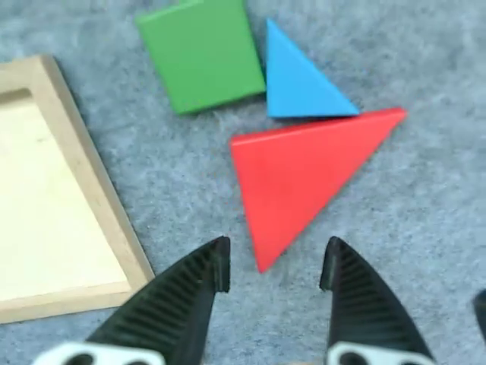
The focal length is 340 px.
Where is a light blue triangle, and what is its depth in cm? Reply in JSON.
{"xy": [298, 80], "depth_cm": 12.0}
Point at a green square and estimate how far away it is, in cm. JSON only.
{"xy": [203, 53], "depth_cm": 11.6}
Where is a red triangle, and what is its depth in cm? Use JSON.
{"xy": [304, 171], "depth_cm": 13.7}
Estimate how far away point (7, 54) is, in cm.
12.7
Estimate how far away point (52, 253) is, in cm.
16.7
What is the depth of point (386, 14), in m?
0.119
